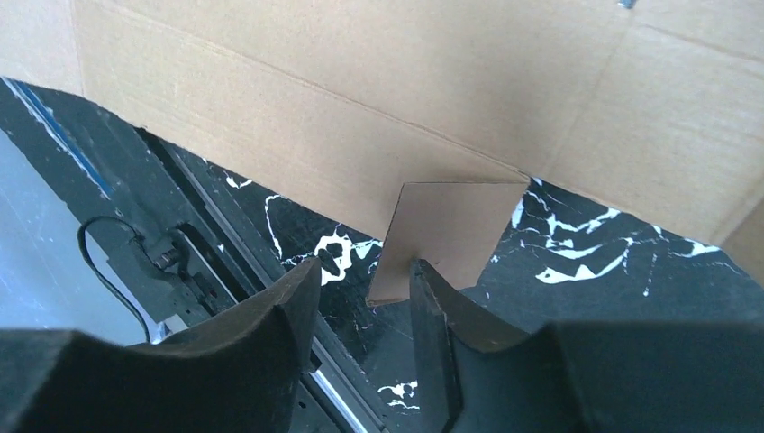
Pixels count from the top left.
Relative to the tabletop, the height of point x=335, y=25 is 0.0 cm.
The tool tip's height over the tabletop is 4.3 cm.
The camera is 15.5 cm above the tabletop.
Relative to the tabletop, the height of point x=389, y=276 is 3.8 cm.
